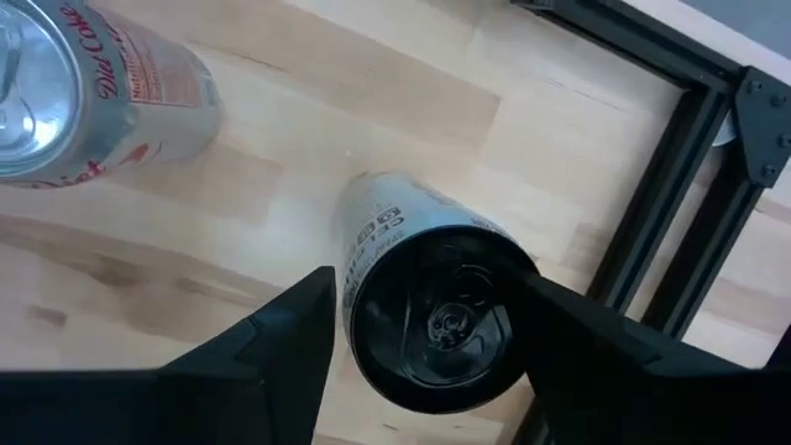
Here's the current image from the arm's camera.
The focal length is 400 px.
For the silver-topped can at 111,103 to get to the black-topped can at 435,266, it must be dragged across the image to the right.
The vertical direction in the picture that takes the silver-topped can at 111,103 to the black-topped can at 435,266 is down.
